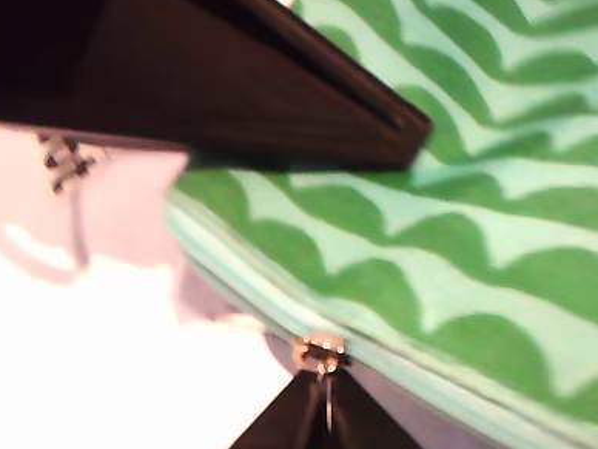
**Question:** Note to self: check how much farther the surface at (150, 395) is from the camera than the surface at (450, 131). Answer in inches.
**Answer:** 2.2

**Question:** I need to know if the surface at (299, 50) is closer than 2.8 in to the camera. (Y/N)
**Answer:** N

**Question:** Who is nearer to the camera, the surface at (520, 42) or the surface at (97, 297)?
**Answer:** surface at (520, 42)

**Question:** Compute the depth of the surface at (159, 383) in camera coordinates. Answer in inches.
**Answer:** 8.4

